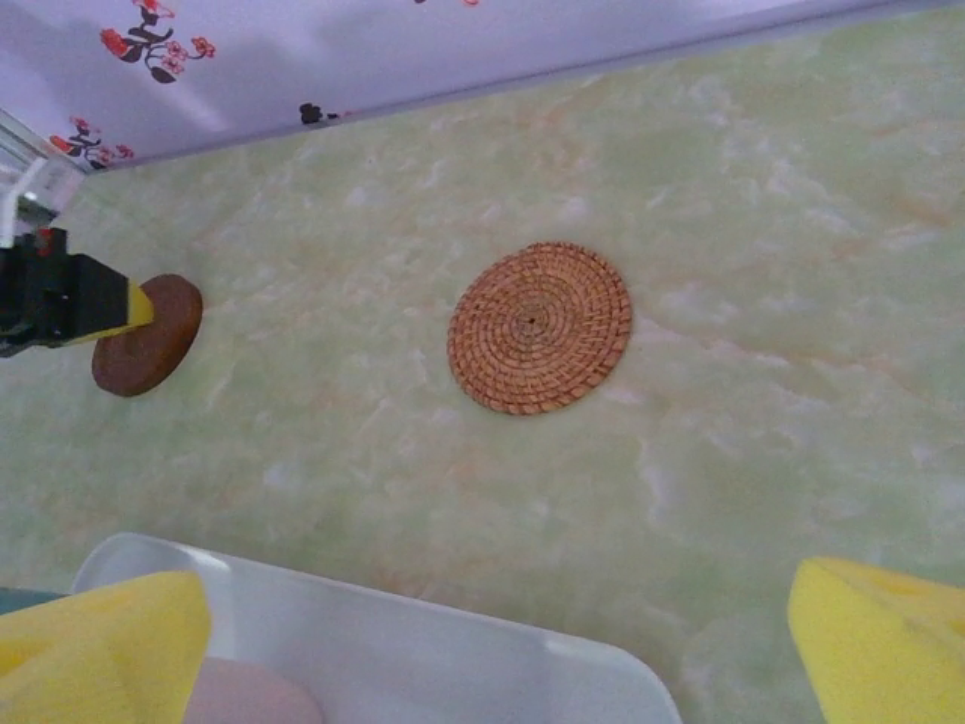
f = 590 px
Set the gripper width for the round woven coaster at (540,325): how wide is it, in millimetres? about 106 millimetres
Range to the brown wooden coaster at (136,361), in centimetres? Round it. about 46 centimetres
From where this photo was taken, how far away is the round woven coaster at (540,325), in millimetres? about 330 millimetres
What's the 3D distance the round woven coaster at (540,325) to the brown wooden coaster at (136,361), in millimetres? about 338 millimetres
